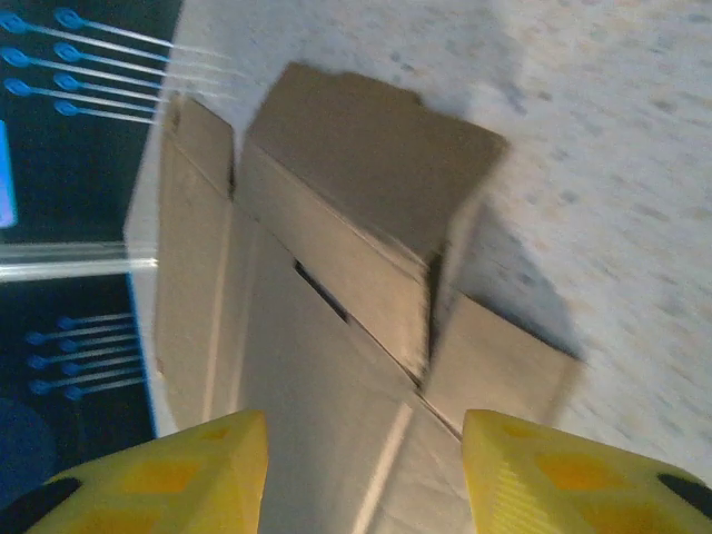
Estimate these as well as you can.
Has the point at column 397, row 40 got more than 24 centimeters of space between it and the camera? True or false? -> false
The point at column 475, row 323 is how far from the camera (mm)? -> approx. 148 millimeters
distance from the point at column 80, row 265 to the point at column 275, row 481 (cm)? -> approx. 57.9 centimeters
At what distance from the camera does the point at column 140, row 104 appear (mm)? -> approx. 475 millimeters
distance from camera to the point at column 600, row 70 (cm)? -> approx. 11.5 centimeters
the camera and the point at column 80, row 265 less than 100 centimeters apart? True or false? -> true
